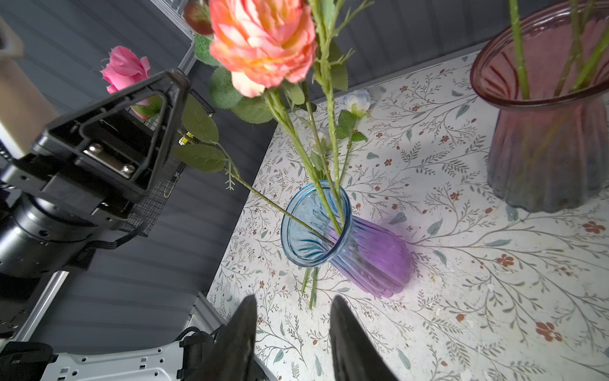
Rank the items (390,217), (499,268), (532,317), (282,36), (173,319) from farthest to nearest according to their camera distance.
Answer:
1. (173,319)
2. (390,217)
3. (499,268)
4. (532,317)
5. (282,36)

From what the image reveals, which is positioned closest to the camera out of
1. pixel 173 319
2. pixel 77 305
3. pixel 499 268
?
pixel 499 268

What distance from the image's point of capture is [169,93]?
0.15 metres

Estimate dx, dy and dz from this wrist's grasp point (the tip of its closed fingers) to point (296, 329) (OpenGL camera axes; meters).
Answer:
(0.008, -0.232, -0.354)

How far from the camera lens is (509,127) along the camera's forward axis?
216 mm

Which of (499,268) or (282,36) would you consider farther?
(499,268)

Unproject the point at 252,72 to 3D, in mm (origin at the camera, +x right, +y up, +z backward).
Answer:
(-26, 67, -136)

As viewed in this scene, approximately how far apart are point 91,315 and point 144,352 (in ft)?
1.07

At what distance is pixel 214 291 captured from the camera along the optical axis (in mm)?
695

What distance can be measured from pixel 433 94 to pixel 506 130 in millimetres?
285

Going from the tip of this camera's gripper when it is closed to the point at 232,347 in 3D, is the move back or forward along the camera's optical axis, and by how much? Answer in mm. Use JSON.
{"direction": "back", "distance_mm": 29}

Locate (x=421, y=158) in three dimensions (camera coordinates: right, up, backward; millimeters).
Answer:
(254, 50, -422)

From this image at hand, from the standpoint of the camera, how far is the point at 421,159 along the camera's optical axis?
0.42 metres

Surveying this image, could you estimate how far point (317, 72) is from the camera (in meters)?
0.15

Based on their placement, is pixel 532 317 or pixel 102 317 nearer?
pixel 532 317

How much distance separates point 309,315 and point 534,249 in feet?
1.20

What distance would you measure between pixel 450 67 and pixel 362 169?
27.4 centimetres

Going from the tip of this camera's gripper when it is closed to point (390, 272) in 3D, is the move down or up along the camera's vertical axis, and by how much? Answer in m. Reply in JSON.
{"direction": "down", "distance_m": 0.065}

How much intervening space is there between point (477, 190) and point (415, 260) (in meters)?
0.14

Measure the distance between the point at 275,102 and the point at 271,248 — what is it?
0.49m

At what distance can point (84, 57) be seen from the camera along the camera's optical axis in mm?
543

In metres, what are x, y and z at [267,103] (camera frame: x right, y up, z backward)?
(-0.020, 0.061, -0.171)

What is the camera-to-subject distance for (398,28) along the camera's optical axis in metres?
0.50

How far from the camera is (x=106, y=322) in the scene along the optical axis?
0.59m

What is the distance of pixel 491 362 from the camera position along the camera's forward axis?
25.9 cm

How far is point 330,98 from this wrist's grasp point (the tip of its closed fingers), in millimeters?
139

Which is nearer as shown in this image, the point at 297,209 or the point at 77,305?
the point at 297,209
